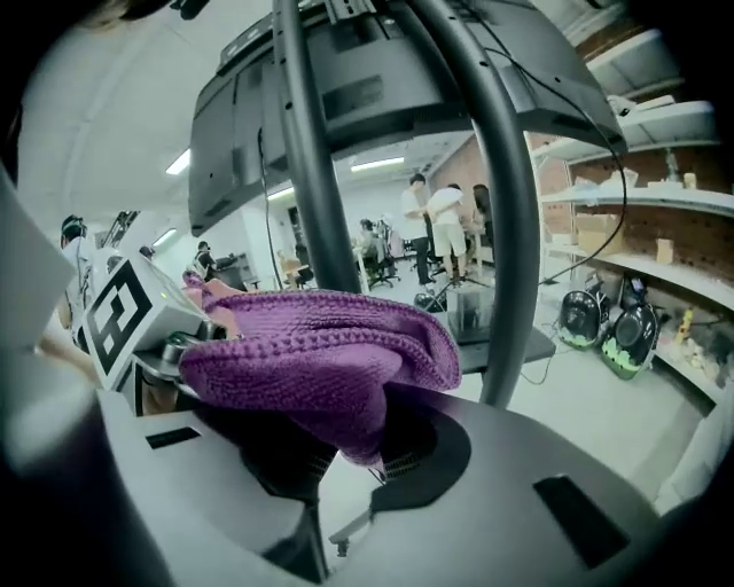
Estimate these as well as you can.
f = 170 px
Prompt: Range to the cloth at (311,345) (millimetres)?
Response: approx. 66 millimetres

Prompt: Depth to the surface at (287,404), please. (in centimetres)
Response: approx. 6 centimetres

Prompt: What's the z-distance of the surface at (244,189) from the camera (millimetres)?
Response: approx. 289 millimetres

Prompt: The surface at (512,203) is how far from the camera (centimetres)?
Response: approx. 13 centimetres

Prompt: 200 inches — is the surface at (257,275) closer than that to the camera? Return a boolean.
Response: true

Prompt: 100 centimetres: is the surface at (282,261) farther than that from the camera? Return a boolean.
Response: true

